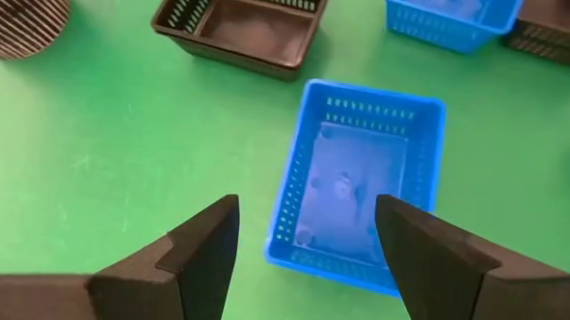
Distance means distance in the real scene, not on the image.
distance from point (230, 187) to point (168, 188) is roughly 6.5 centimeters
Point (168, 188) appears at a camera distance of 31.6 centimeters.
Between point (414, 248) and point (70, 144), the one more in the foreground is point (414, 248).
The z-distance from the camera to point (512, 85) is 31.2 centimeters.
